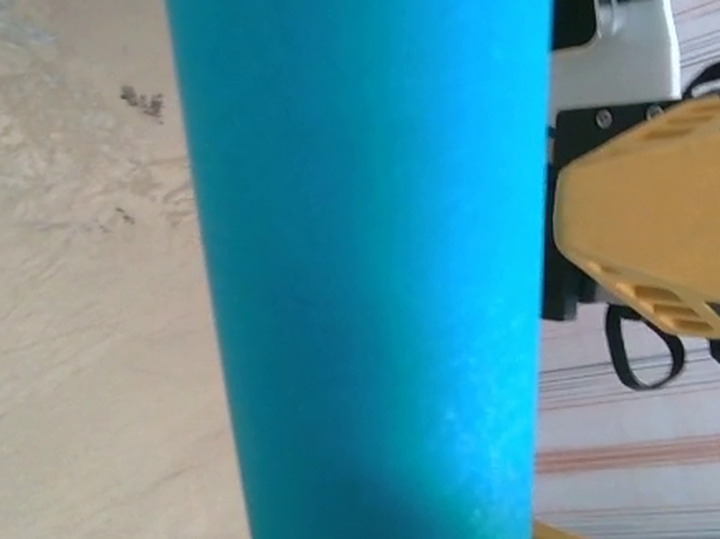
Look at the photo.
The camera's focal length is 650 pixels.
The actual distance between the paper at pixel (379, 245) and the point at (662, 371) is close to 0.716 m.
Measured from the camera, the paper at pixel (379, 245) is 0.041 m away.
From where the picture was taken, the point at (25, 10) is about 0.332 m away.
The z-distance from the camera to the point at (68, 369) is 0.307 m.
